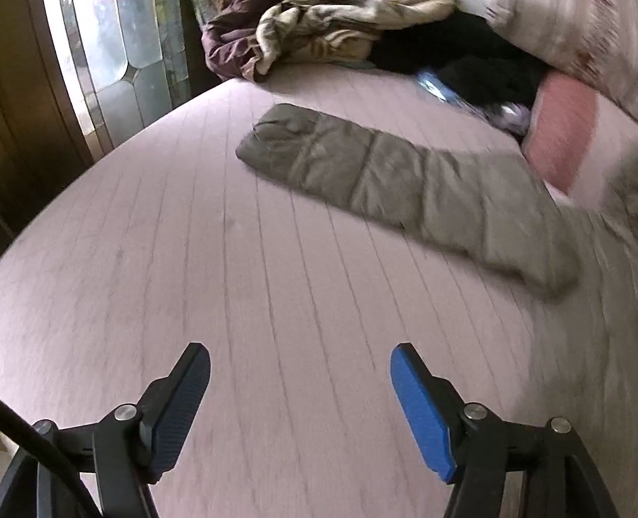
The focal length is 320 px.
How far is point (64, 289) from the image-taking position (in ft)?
0.810

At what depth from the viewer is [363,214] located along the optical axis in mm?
331

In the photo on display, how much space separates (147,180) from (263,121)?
0.165 meters

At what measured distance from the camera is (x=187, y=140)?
398 millimetres

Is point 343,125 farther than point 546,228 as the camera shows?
Yes

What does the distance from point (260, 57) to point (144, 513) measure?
571mm

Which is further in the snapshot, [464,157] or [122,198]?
[464,157]

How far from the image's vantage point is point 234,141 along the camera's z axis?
1.302ft

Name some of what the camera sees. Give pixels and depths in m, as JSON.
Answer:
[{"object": "pink bed", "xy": [251, 281], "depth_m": 0.275}]

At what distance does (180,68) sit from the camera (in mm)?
700

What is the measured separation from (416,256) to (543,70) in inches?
21.43

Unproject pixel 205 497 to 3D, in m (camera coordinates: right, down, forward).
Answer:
(-0.077, 0.166, 0.165)

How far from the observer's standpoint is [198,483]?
170 millimetres

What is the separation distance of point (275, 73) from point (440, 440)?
61.1cm

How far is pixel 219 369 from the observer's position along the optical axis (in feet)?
0.739

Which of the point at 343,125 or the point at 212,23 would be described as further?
the point at 212,23

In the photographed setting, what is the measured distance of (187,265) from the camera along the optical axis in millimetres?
278

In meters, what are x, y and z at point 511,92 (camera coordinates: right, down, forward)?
(0.391, -0.335, 0.487)
